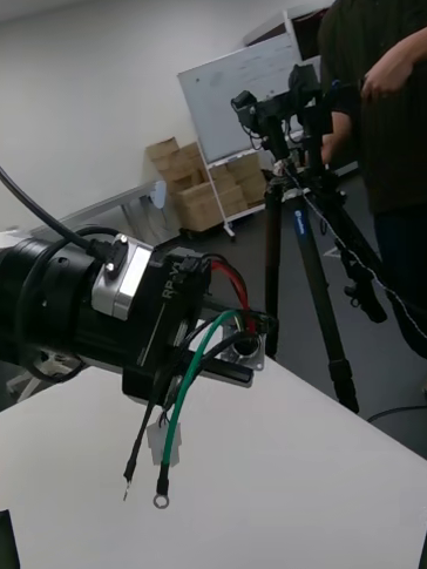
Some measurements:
Operator: Depth of pixel <112, 344> from the viewer?
[a] 460 millimetres
[b] 310 millimetres
Robot: [b] 310 millimetres
Operator: From the camera, how far is pixel <354, 250>?
[a] 2229 millimetres
[b] 489 millimetres
[c] 1044 millimetres
[d] 229 millimetres
Robot: [c] 1044 millimetres
Operator: So how far away from us is pixel <366, 522> in this picture?
[a] 162 millimetres
[b] 359 millimetres
[c] 536 millimetres
[d] 241 millimetres
Robot: [c] 536 millimetres
Operator: pixel <405, 479> or pixel <117, 103> nearer to camera
[a] pixel <405, 479>
[b] pixel <117, 103>
Robot: [a] pixel <405, 479>
